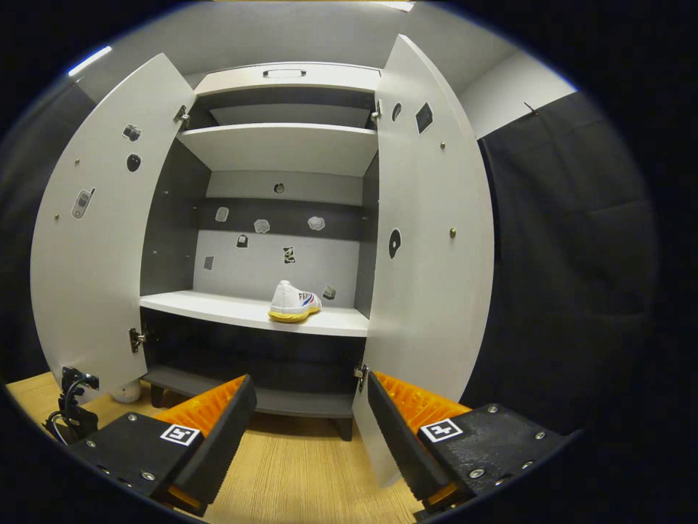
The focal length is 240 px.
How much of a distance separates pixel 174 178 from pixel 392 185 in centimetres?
49.5

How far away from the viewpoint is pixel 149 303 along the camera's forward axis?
0.328 metres

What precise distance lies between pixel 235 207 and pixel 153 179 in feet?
0.986

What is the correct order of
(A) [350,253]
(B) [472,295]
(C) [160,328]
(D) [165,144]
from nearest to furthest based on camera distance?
(B) [472,295], (D) [165,144], (C) [160,328], (A) [350,253]

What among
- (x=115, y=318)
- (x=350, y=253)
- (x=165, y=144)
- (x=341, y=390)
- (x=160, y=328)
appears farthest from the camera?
(x=350, y=253)

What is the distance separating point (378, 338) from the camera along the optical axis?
33.8cm

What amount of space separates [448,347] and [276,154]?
1.962 feet

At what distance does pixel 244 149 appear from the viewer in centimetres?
48.5

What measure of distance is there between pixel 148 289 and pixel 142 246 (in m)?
0.115

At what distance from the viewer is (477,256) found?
0.484 ft

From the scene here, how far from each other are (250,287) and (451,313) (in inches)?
23.35

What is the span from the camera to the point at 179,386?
36.1cm

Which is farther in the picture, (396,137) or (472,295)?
(396,137)

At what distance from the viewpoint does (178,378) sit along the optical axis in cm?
39.0

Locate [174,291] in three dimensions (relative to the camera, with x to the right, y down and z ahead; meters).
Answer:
(-0.456, 0.088, 0.479)

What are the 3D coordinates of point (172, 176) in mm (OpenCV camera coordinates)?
(-405, -240, 397)

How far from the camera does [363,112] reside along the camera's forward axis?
0.522 meters

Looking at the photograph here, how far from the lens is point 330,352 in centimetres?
68.9

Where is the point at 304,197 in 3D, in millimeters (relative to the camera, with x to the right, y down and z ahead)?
(-127, -218, 654)

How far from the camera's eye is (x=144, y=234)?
0.333 m

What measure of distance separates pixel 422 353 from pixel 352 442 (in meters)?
0.464

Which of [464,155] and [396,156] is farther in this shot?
[396,156]
